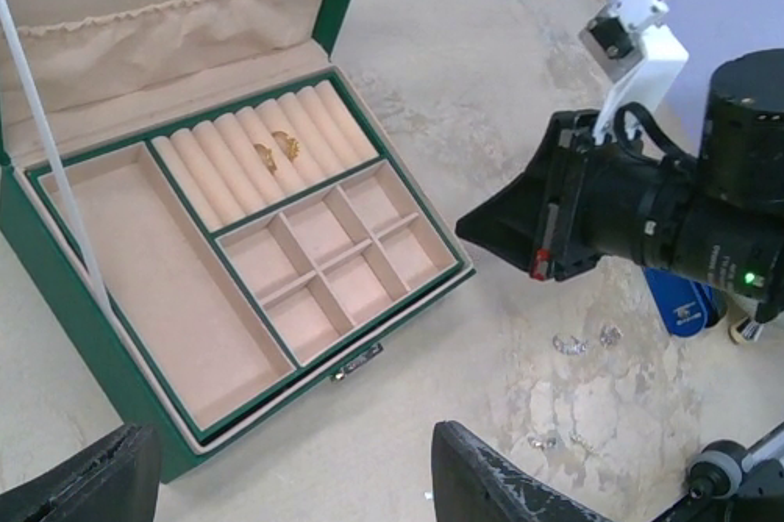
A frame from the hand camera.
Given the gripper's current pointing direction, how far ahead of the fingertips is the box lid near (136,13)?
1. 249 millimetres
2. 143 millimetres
1.
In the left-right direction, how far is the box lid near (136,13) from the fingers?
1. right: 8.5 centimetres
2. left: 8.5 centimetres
2.
